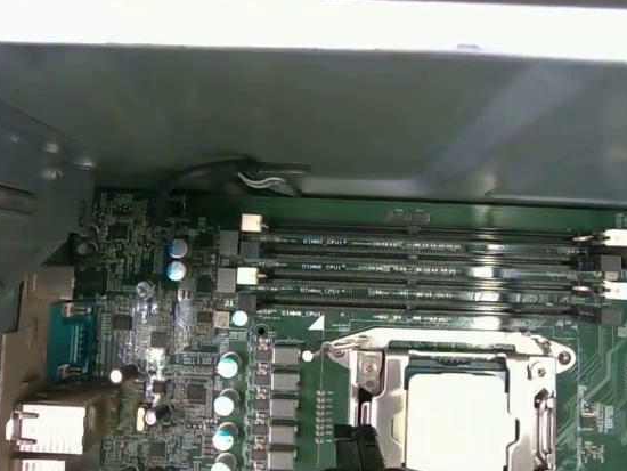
greater camera distance (the cpu at (x=457, y=422), pixel (x=410, y=126)) = cpu at (x=457, y=422)
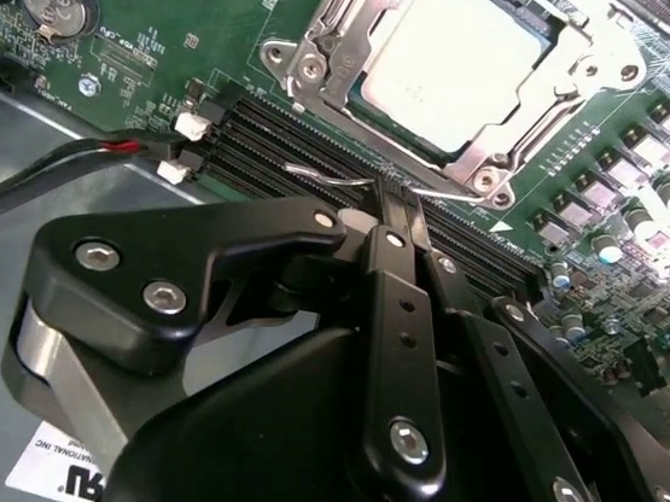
greater camera distance (pixel (x=79, y=89), the silvery cpu cover at (x=325, y=36)) = pixel (x=79, y=89)
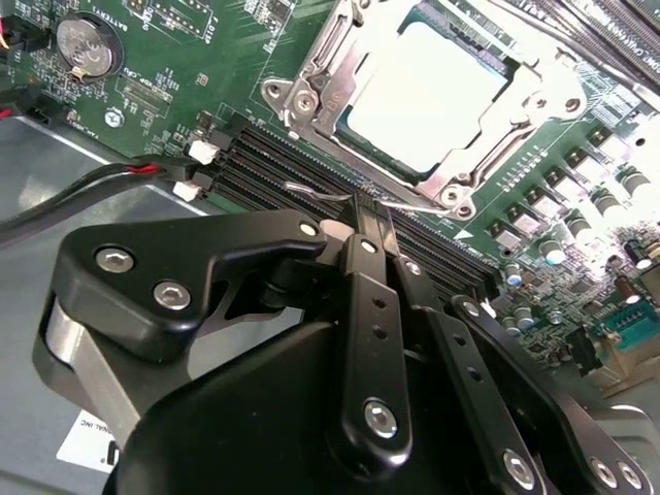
greater camera distance (pixel (x=63, y=406), pixel (x=156, y=176)) = pixel (x=156, y=176)
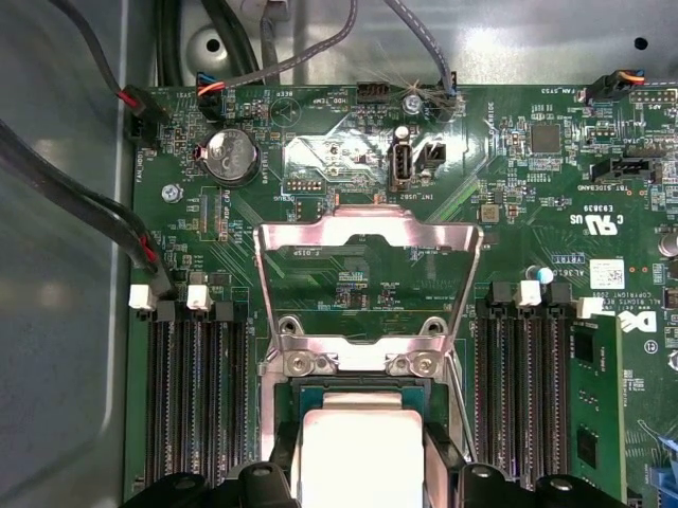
greater camera distance (pixel (x=117, y=316), pixel (x=17, y=359)) = pixel (x=117, y=316)
